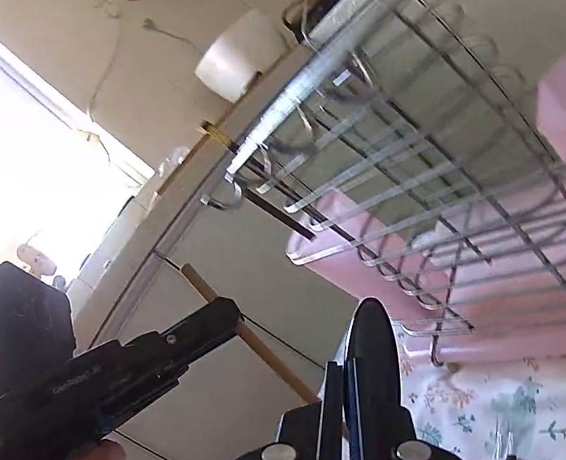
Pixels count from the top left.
From the viewpoint of this photo, pixel [243, 279] is 918mm away.
From the lens, pixel [551, 375] is about 222mm away.
Straight-line distance, pixel [380, 407] to pixel [177, 105]: 1592mm.
Straight-line distance, pixel [8, 95] to pixel [80, 101]: 362mm.
Looking through the camera, pixel [380, 407] is about 90mm away.
